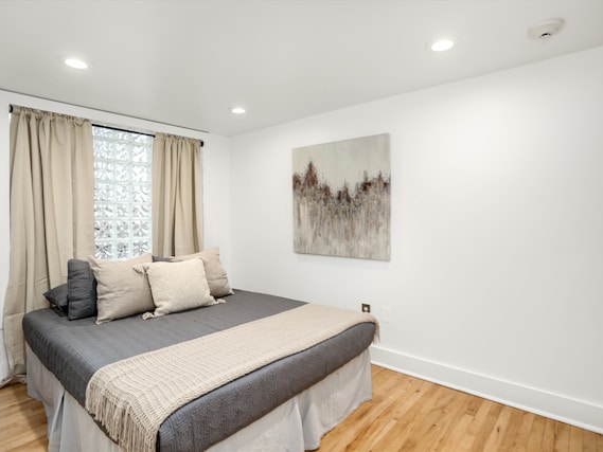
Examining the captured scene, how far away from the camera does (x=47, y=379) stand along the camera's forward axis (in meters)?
2.26

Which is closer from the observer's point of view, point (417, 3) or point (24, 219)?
point (417, 3)

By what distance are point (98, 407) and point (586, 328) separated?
2836 mm

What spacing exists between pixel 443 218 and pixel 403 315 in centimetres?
92

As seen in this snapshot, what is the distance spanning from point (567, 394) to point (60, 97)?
4478 mm

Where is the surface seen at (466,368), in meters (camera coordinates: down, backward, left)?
(1.11, -2.64, -1.29)

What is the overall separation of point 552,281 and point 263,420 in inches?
81.3

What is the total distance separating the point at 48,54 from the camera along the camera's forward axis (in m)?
2.17

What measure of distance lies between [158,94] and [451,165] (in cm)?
250

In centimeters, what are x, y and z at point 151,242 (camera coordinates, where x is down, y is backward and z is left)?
(18, -373, 164)

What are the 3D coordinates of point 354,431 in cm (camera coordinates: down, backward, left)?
(129, -213, -33)

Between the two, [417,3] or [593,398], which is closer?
[417,3]

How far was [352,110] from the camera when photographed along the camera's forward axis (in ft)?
10.6

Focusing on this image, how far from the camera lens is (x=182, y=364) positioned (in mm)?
1727

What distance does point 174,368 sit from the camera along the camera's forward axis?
1.68 meters

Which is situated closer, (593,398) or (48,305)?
(593,398)

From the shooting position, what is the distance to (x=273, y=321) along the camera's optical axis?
2.43 meters

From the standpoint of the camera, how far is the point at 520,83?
2370 mm

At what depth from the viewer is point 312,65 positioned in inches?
92.9

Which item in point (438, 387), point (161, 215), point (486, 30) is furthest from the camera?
point (161, 215)

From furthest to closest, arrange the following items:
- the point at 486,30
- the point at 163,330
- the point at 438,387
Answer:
1. the point at 438,387
2. the point at 163,330
3. the point at 486,30

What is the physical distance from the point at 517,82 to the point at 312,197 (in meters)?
1.96

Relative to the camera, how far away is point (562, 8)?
5.65 ft
